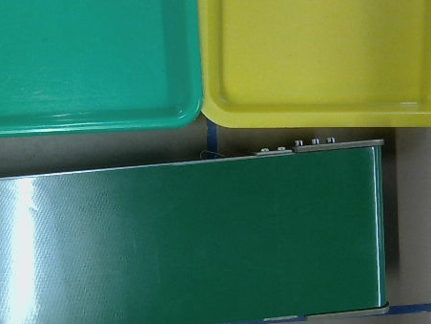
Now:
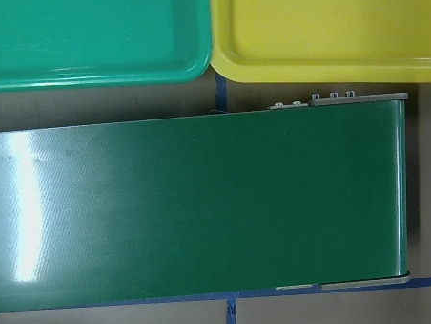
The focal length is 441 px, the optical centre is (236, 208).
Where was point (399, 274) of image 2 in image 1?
[378, 305]
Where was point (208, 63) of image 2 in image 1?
[199, 110]
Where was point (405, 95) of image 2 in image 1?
[381, 141]
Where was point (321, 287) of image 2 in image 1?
[307, 318]
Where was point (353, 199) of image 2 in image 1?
[334, 236]
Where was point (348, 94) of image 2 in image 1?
[329, 140]
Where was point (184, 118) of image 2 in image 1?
[177, 164]
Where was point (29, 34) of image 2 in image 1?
[31, 82]
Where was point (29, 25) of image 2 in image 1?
[31, 73]
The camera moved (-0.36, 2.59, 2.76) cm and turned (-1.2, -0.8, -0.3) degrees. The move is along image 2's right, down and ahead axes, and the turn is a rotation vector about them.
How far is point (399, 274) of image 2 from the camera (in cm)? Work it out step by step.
Match in image 1: (378, 305)
Lens distortion: small
With the camera's turn undone = (378, 305) rotated by (1.2, 0.8, 0.3) degrees = (384, 297)
Parallax in y = 297 - 274 = 23 px
Pixels from centre = 297 - 208 = 89 px
Depth = (focal length * move down - pixels from centre * move ahead) / parallax = (441 * 2.59 - 89 * 2.76) / 23 = (1142.19 - 245.64) / 23 = 896.55 / 23 = 39.0 cm
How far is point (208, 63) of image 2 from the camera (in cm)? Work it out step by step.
Match in image 1: (199, 110)
Lens distortion: small
With the camera's turn undone = (199, 110) rotated by (1.2, 0.8, 0.3) degrees = (206, 100)
Parallax in y = 100 - 63 = 37 px
Pixels from centre = 100 - 208 = -108 px
Depth = (focal length * move down - pixels from centre * move ahead) / parallax = (441 * 2.59 - (-108) * 2.76) / 37 = (1142.19 - (-298.08)) / 37 = 1440.27 / 37 = 38.9 cm
